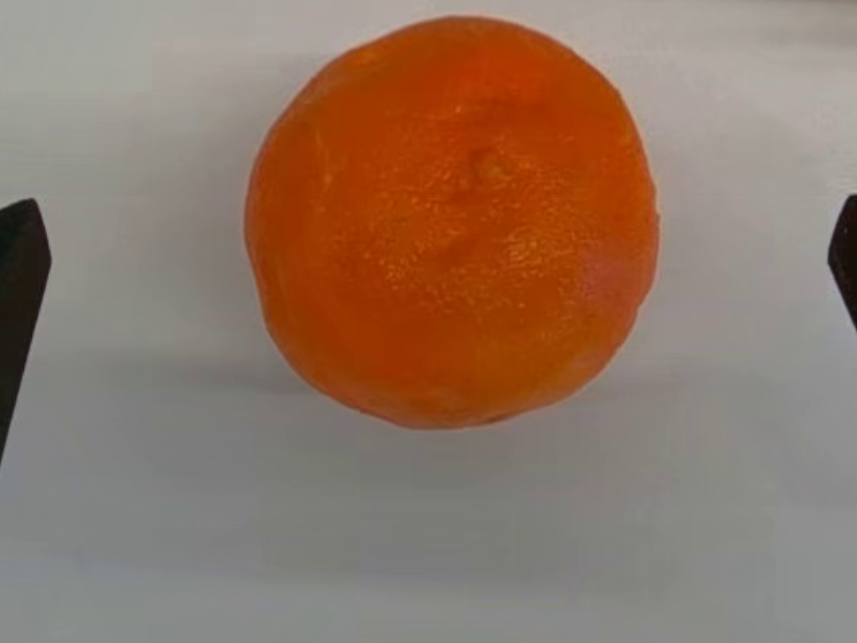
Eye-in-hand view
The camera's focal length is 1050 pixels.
Q1. Quick check: width of the orange near [451, 222]?
A. 69 millimetres
B. 42 millimetres
A1. A

